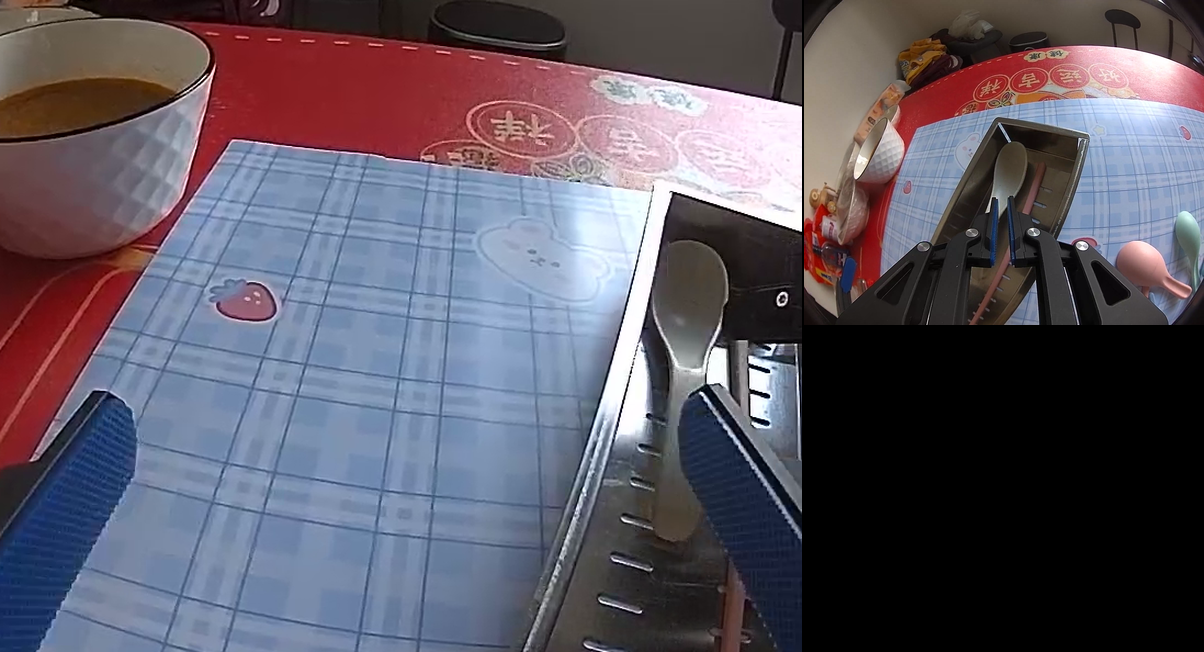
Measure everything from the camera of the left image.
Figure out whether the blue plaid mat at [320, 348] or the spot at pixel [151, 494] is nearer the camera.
the spot at pixel [151, 494]
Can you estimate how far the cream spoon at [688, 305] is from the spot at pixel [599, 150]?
around 17.1 cm
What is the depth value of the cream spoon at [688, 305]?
around 27.1 cm
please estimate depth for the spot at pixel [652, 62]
around 116.7 cm
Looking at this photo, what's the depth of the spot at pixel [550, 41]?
around 99.0 cm
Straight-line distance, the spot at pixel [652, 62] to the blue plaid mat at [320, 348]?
around 116.1 cm
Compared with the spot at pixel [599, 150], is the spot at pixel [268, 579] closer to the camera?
yep
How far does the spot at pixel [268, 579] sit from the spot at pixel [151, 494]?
around 4.7 cm
